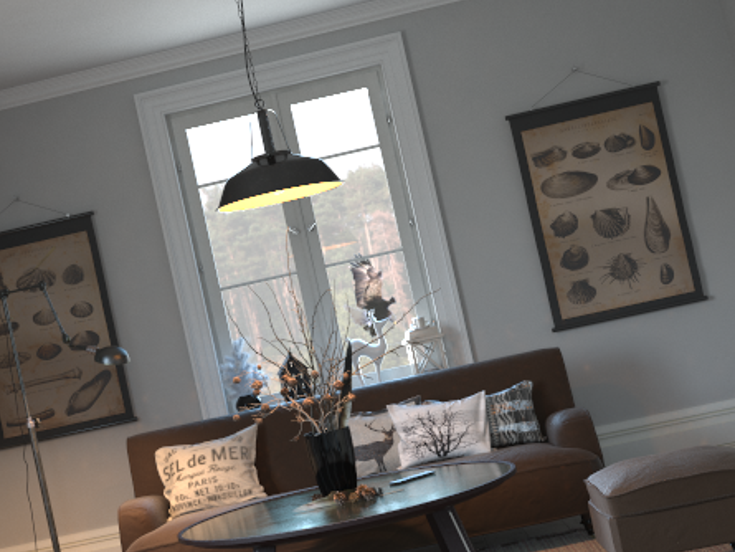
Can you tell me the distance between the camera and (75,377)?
7636 mm

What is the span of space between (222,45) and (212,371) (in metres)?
1.71

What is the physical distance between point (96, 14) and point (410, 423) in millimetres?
2342

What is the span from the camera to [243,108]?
305 inches

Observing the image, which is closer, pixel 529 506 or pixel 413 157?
pixel 529 506

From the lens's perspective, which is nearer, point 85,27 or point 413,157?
point 85,27

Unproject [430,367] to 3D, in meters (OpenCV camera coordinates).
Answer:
(0.31, 0.47, 7.50)

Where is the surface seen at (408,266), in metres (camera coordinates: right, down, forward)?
(0.21, -0.05, 7.72)

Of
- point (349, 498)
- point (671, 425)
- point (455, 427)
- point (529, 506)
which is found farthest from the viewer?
point (671, 425)

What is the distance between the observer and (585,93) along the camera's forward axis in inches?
303

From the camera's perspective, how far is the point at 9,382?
301 inches

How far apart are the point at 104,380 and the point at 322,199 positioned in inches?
59.0

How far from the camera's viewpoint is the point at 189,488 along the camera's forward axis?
6791 millimetres

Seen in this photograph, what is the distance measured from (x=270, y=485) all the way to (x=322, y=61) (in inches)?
88.3

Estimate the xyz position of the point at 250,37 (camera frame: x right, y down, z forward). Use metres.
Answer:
(-0.62, -1.25, 7.67)

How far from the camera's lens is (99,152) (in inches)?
303

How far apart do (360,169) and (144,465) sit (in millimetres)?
1942

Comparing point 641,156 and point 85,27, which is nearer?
point 85,27

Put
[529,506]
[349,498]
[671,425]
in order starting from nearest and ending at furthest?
[349,498]
[529,506]
[671,425]

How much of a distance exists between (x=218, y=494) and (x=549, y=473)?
1.54 m

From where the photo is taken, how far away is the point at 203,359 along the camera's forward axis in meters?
7.65

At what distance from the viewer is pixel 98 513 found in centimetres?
765

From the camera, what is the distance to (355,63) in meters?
7.70
